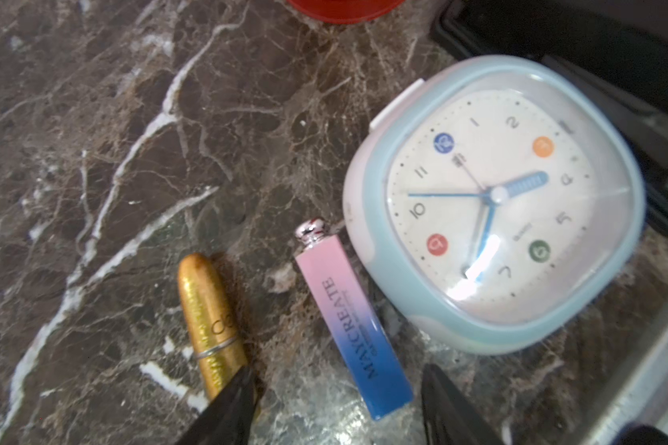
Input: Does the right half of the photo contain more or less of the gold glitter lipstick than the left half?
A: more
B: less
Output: B
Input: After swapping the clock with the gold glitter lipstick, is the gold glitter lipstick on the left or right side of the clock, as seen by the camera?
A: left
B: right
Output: B
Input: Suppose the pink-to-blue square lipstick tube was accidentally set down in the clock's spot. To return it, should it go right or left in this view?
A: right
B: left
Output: B
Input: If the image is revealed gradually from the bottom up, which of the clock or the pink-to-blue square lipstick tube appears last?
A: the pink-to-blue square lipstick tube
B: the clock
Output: B
